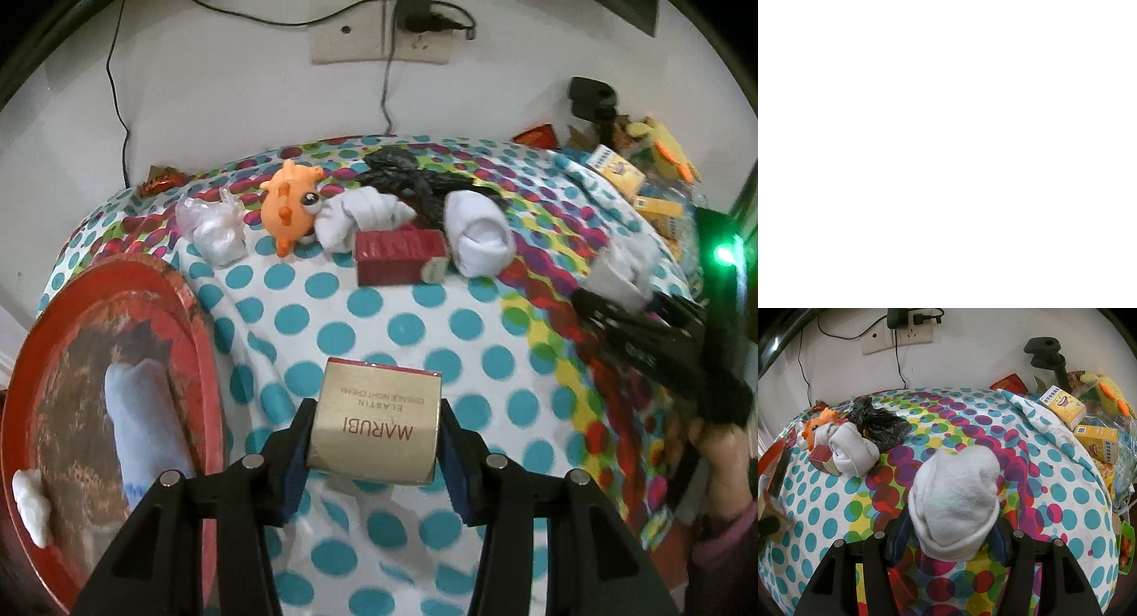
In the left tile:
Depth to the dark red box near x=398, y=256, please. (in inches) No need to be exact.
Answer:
7 inches
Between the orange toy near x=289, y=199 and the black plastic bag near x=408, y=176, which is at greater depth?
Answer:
The black plastic bag
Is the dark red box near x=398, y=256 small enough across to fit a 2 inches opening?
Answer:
Yes
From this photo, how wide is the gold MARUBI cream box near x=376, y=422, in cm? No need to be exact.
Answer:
4 centimeters
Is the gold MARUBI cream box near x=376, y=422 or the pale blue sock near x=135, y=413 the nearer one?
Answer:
The gold MARUBI cream box
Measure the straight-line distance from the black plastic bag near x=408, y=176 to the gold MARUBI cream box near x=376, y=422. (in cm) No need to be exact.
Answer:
21 centimeters
